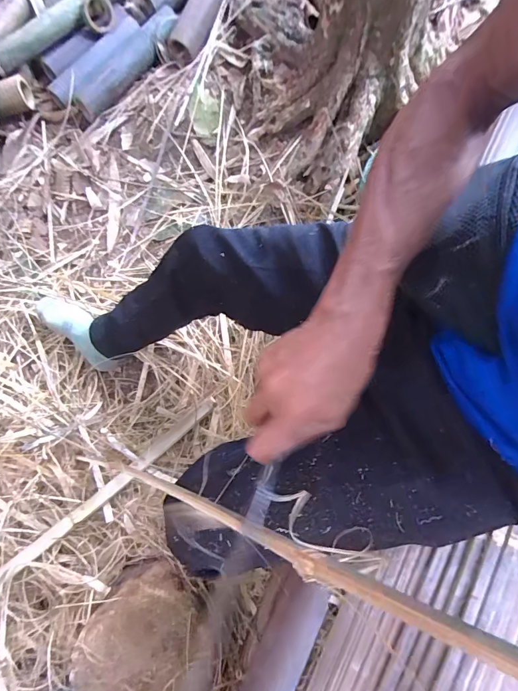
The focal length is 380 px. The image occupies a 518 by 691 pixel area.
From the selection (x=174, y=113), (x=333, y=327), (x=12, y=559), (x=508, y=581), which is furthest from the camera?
(x=174, y=113)

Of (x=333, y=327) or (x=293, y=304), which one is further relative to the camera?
(x=293, y=304)

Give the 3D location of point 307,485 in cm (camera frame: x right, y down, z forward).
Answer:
(4.8, 14.5, 38.0)

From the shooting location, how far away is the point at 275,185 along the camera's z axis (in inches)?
37.20

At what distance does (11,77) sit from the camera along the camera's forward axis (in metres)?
0.95

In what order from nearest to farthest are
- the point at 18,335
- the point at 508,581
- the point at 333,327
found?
the point at 333,327, the point at 508,581, the point at 18,335

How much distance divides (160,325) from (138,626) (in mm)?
549

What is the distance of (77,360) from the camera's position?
88.9cm

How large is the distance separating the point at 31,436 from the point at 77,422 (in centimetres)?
11.2

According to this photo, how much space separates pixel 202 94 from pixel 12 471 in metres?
1.08

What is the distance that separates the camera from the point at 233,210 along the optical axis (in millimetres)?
957

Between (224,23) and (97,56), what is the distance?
1.175 feet

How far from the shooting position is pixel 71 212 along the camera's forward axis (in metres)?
0.98

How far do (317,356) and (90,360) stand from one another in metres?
0.70

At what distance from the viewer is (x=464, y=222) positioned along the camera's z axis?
0.38 metres

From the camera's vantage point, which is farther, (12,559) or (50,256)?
(50,256)

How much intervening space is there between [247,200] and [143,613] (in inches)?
35.90

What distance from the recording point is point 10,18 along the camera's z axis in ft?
3.15

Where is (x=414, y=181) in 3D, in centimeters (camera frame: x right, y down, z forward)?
(12.4, -13.1, 33.0)

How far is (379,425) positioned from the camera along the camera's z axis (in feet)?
1.39

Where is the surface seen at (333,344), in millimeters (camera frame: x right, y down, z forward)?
(57, 1, 304)

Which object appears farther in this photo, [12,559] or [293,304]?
[12,559]

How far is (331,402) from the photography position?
11.72 inches
